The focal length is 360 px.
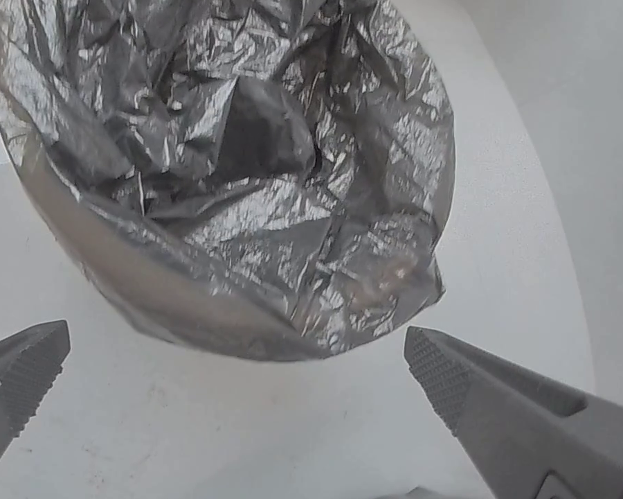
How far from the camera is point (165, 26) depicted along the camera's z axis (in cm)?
14.0

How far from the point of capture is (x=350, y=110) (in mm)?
223

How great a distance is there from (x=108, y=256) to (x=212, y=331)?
1.53 inches

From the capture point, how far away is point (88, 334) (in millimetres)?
292

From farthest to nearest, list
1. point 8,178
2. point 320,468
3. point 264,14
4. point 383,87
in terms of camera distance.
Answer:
point 320,468 > point 8,178 > point 383,87 > point 264,14

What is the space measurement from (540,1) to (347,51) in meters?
0.88

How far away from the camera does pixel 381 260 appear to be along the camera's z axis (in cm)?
14.9

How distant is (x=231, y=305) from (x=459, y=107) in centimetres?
75.3

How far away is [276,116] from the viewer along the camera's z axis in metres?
0.15

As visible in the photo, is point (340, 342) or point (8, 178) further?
point (8, 178)

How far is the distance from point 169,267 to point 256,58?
0.476 ft

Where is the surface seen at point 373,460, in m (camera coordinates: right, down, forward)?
(0.087, 0.274, 0.458)

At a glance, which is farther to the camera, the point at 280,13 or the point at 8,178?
the point at 8,178

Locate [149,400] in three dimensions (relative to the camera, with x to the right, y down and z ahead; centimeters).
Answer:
(-14.5, 15.1, 31.7)

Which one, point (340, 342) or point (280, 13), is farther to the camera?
point (280, 13)

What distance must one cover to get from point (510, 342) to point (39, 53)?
2.607ft

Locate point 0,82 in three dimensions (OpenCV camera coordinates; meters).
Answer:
(-0.099, -0.049, 0.077)

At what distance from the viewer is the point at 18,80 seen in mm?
80

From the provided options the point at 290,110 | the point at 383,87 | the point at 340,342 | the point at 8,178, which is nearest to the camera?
the point at 340,342

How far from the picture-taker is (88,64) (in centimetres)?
10.6

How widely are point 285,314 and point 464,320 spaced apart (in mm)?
553

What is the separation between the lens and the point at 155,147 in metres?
0.12

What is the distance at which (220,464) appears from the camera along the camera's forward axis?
0.35 metres
